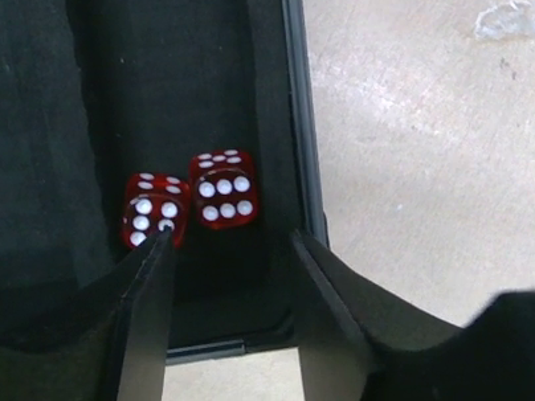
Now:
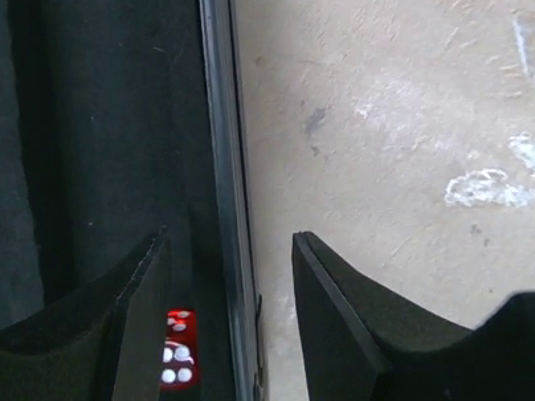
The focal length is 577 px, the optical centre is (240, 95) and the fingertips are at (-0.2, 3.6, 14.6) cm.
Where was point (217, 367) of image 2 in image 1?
[283, 192]
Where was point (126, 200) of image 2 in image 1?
[162, 31]
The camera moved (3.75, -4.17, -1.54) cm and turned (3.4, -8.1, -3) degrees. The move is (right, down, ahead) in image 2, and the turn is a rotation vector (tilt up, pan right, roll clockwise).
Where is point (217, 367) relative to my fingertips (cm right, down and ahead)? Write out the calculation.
Same point in image 1: (283, 192)
Lens distortion: small
Without the rotation = (283, 192) rotated by (-3.4, 8.1, 3) degrees = (361, 234)
Disparity in x = 361 - 217 = 144 px
Pixels from centre = 361 - 240 = 121 px
Depth = (focal length * move right - pixels from centre * move ahead) / disparity = (577 * 3.75 - 121 * (-1.54)) / 144 = (2163.75 - (-186.34)) / 144 = 2350.09 / 144 = 16.3 cm
Right of the camera = (x - centre x) * depth / focal length = (217 - 240) * 16.3 / 577 = -0.6 cm
Down from the camera = (y - centre y) * depth / focal length = (367 - 95) * 16.3 / 577 = 7.7 cm
From the fingertips = (right, down, depth) - fingertips = (-0.6, 7.7, 16.3) - (-0.2, 3.6, 14.6) = (-0.4, 4.1, 1.7) cm
If I closed now, would that point be between the fingertips? no
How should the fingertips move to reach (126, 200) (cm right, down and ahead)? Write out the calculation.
Same point in image 1: (162, 31)
Lens distortion: small
Without the rotation = (162, 31) rotated by (-3.4, 8.1, 3) degrees = (247, 64)
Disparity in y = 64 - 200 = -136 px
Pixels from centre = 64 - 95 = -31 px
Depth = (focal length * move down - pixels from centre * move ahead) / disparity = (577 * (-4.17) - (-31) * (-1.54)) / (-136) = (-2406.09 - 47.74) / (-136) = -2453.83 / (-136) = 18.0 cm
Right of the camera = (x - centre x) * depth / focal length = (126 - 240) * 18.0 / 577 = -3.6 cm
Down from the camera = (y - centre y) * depth / focal length = (200 - 95) * 18.0 / 577 = 3.3 cm
From the fingertips = (right, down, depth) - fingertips = (-3.6, 3.3, 18.0) - (-0.2, 3.6, 14.6) = (-3.4, -0.3, 3.4) cm
If I closed now, would that point be between the fingertips? no
